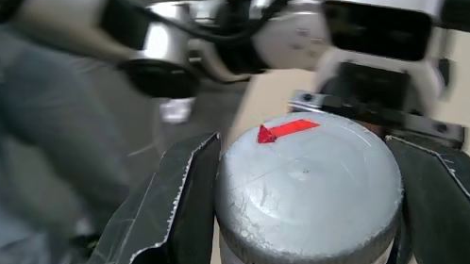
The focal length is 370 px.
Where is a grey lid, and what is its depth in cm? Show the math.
Pixel: (309, 202)
Edges: (217, 186), (398, 208)
Span in pixels = sqrt((398 - 217)^2 + (208 - 186)^2) = 182 px
Physical span: about 4.1 cm
Distance = focal length * physical span / span in pixels = 370 * 4.1 / 182 = 8.3 cm
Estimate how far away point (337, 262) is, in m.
0.07
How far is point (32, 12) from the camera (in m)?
0.24
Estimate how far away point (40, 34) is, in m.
0.25
